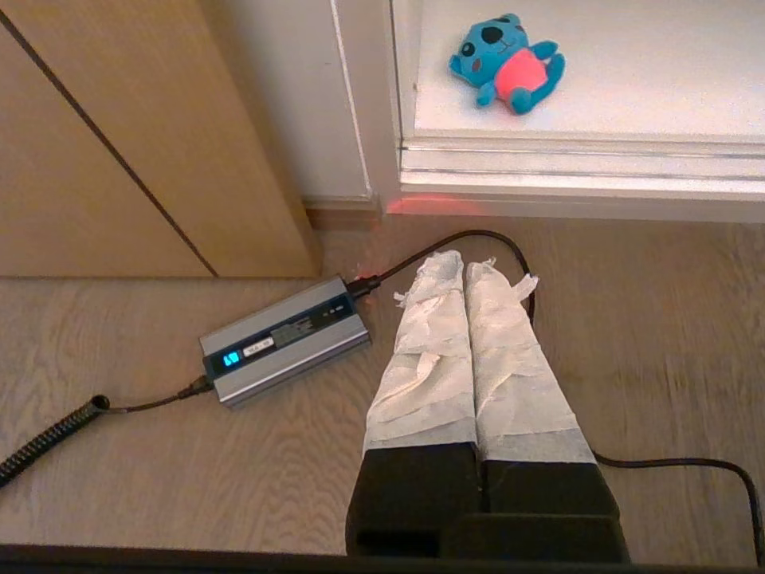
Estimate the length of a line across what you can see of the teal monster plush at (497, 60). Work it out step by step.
True size ≈ 15.6 cm
Endpoints: (466, 38), (547, 95)
Apparent size = √((547 - 466)² + (95 - 38)²) = 99 px
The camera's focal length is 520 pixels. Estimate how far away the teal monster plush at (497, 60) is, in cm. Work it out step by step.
Distance = focal length · true size / apparent size = 520 · 15.6 / 99 = 81.9 cm
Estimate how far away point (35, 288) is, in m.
0.816
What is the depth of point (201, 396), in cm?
73.4
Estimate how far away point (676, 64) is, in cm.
85.4
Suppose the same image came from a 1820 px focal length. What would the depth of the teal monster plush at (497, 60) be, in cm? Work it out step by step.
Distance = focal length · true size / apparent size = 1820 · 15.6 / 99 = 286.8 cm
